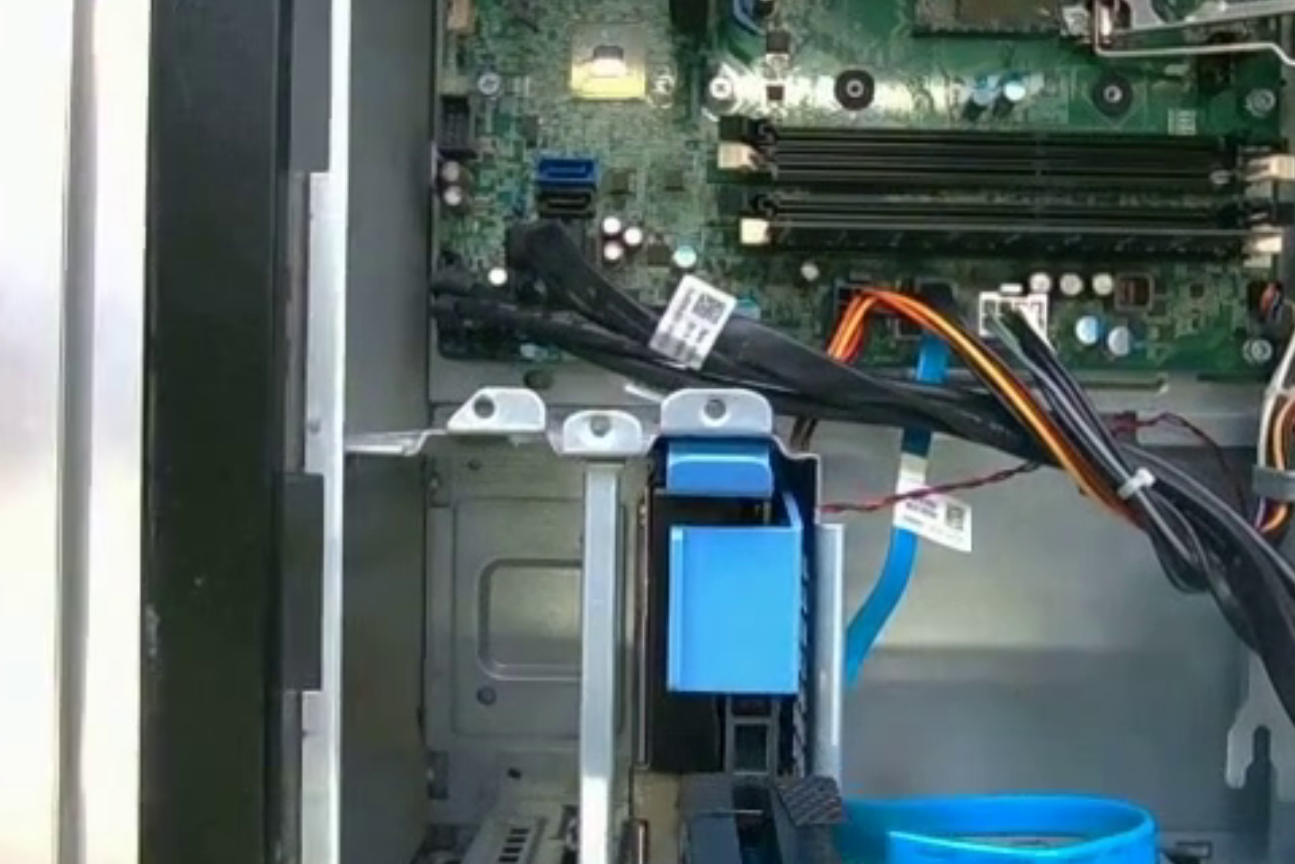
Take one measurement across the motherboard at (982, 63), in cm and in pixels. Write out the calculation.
Real size ≈ 24.2 cm
Edges: (441, 60), (1281, 66)
Size in pixels = sqrt((1281 - 441)^2 + (66 - 60)^2) = 840 px
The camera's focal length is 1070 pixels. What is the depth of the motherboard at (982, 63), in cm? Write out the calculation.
Distance from the camera = focal length * real size / size in pixels = 1070 * 24.2 / 840 = 30.8 cm
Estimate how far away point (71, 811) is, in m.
0.33
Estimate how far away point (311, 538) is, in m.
0.16
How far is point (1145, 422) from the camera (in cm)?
31.4
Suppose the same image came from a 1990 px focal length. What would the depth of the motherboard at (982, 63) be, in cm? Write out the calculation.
Distance from the camera = focal length * real size / size in pixels = 1990 * 24.2 / 840 = 57.3 cm
